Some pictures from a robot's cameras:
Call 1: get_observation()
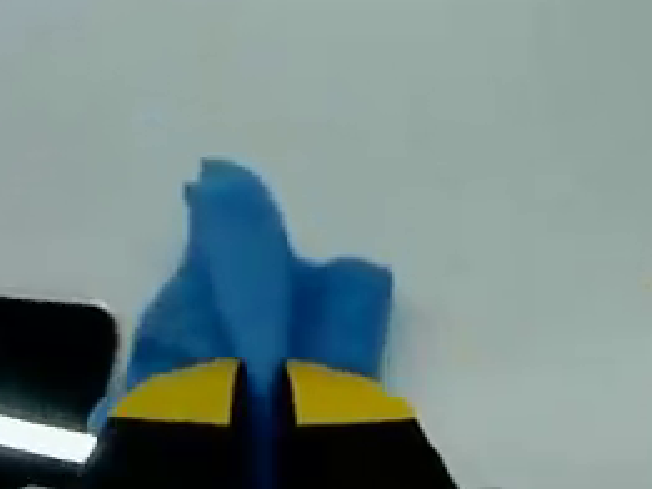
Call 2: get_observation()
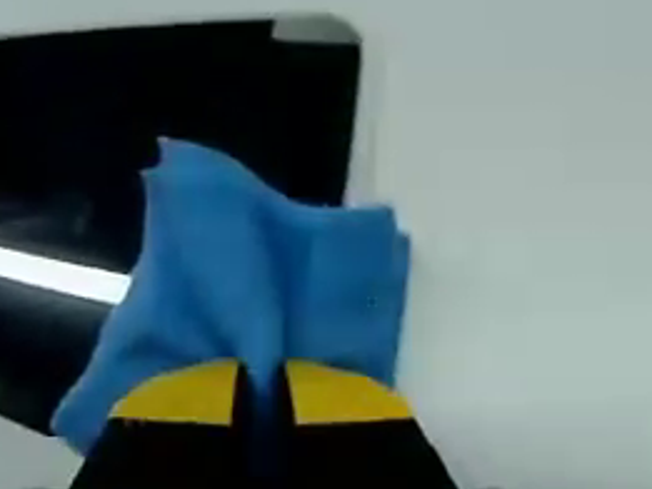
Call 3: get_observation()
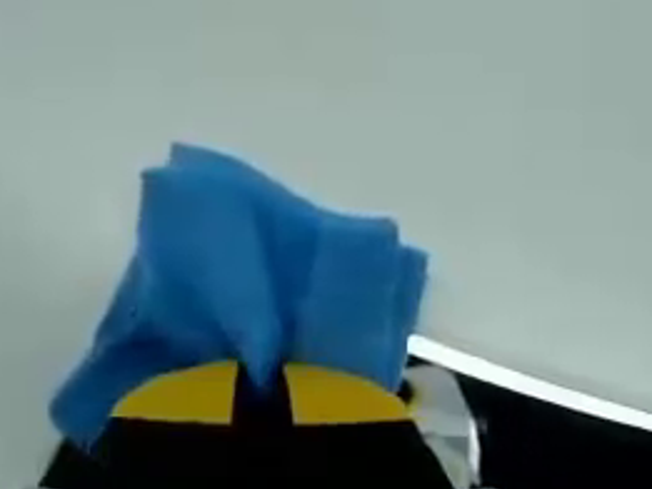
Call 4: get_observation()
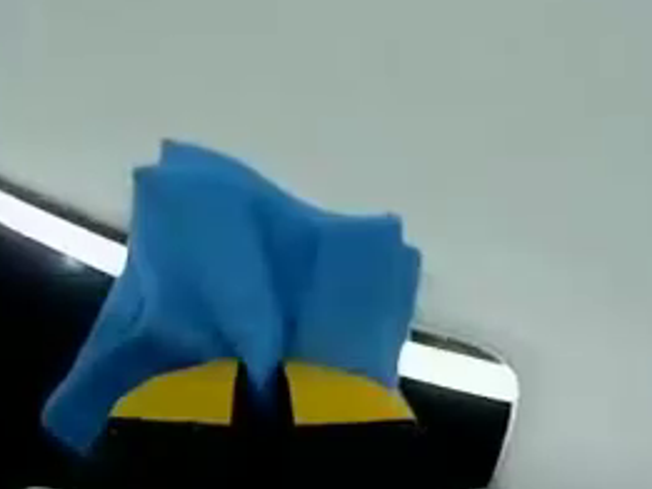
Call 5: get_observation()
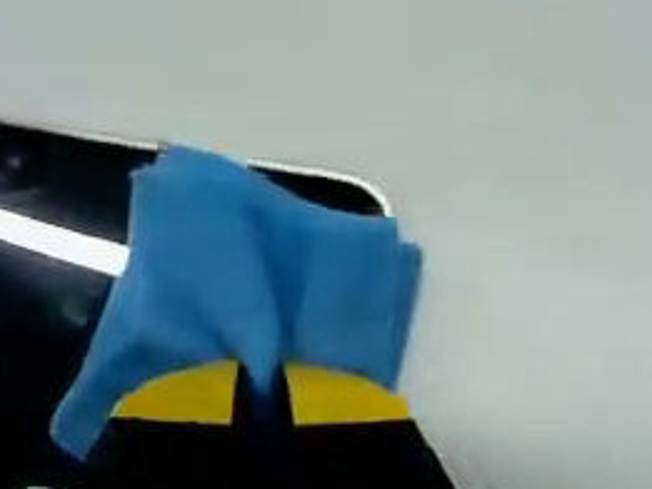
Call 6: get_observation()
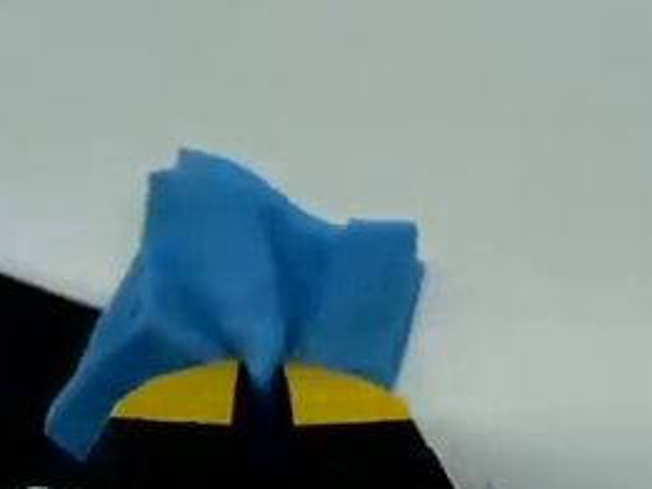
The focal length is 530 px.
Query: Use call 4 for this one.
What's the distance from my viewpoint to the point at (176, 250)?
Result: 12.3cm
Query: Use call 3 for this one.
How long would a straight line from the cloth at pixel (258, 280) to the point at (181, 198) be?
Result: 3.0cm
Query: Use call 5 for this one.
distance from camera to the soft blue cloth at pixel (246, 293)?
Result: 12.1cm
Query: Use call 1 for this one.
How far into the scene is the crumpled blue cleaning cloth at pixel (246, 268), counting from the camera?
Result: 12.7cm
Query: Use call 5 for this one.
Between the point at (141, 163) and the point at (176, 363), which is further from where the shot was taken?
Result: The point at (141, 163)
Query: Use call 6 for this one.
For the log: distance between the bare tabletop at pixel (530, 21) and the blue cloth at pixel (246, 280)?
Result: 14.1cm
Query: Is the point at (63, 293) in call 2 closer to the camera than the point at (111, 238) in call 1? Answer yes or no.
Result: Yes
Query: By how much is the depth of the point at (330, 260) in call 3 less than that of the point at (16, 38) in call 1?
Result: 18.7cm
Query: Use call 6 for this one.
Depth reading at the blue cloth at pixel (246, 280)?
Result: 12.2cm
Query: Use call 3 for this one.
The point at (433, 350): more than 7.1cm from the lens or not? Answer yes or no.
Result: Yes
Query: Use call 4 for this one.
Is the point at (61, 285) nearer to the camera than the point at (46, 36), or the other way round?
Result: The point at (61, 285)
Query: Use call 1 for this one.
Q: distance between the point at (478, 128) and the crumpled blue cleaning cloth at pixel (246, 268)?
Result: 13.8cm
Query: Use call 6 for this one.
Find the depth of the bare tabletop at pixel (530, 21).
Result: 17.5cm
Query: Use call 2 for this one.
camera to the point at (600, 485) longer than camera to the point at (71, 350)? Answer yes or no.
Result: No
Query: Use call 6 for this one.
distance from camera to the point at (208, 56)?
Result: 17.6cm
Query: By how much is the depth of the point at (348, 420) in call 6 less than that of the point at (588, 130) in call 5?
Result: 5.7cm
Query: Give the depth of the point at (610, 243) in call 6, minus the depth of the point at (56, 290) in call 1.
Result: -4.1cm
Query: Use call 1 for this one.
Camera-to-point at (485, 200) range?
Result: 20.0cm
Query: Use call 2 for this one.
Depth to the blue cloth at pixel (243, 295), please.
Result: 12.0cm
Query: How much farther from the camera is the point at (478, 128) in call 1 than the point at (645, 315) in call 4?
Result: 7.9cm
